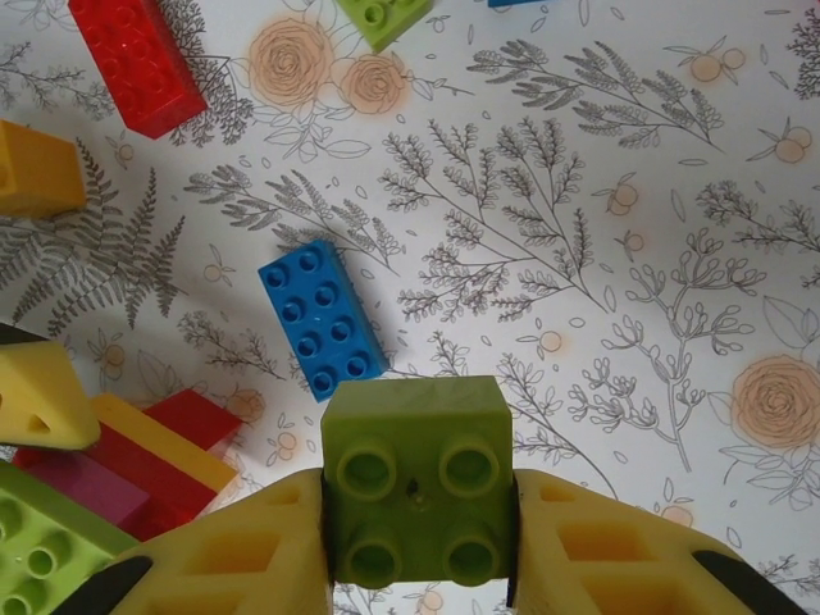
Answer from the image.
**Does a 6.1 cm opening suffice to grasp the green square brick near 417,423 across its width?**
yes

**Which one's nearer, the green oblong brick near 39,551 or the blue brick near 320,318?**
green oblong brick

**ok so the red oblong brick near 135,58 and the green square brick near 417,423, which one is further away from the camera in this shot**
red oblong brick

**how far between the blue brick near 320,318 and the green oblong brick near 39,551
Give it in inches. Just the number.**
4.6

